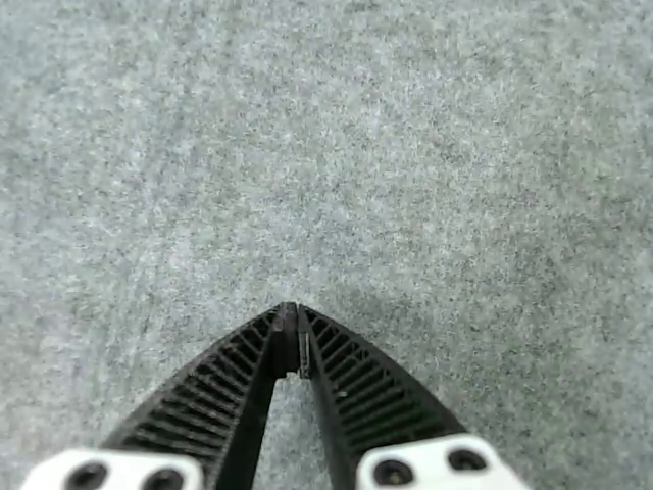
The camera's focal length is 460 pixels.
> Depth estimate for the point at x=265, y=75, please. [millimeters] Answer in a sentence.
The camera is separated from the point at x=265, y=75 by 157 mm.
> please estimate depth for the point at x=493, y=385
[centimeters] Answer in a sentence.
The camera sees the point at x=493, y=385 at a depth of 13.8 cm.
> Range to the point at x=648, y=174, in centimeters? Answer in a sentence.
In camera coordinates, the point at x=648, y=174 has a depth of 14.7 cm.
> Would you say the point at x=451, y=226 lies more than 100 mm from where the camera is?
yes
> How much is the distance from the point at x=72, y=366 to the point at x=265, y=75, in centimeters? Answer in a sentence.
Taking depth into account, the point at x=72, y=366 and the point at x=265, y=75 are 11.1 cm apart.
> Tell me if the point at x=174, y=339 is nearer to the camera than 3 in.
no
